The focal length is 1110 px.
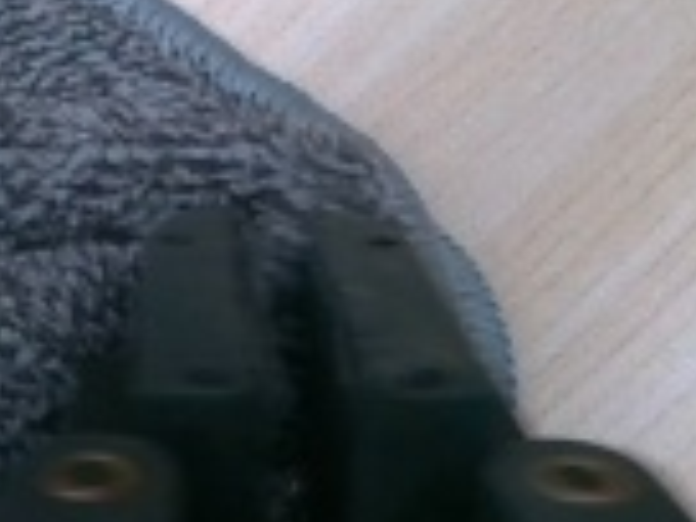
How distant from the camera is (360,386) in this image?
79 millimetres

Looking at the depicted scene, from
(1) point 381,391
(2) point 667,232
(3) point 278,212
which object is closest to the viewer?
(1) point 381,391

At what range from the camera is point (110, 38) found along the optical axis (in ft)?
0.395

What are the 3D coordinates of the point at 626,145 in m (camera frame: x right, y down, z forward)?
(0.030, -0.013, 0.129)

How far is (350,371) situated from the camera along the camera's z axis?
8.1cm

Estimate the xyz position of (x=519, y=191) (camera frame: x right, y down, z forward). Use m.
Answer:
(0.019, -0.008, 0.129)

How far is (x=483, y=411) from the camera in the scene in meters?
0.078

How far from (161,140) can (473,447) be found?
4.7 centimetres

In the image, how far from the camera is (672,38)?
0.132 meters

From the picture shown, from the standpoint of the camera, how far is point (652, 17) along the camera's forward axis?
0.436 feet

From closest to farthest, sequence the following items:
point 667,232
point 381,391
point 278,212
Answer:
point 381,391, point 278,212, point 667,232

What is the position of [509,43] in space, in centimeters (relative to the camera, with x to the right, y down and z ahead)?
(1.8, -2.5, 13.3)

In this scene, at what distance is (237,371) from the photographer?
0.080 metres

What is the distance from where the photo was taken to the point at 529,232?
128mm

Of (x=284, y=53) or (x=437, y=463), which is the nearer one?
(x=437, y=463)

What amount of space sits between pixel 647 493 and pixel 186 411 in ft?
0.100

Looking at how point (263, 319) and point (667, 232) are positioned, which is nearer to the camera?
point (263, 319)

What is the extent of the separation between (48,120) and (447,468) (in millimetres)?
57

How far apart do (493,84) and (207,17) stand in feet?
0.114

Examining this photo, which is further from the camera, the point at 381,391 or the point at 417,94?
the point at 417,94

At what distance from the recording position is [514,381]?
12.3 centimetres
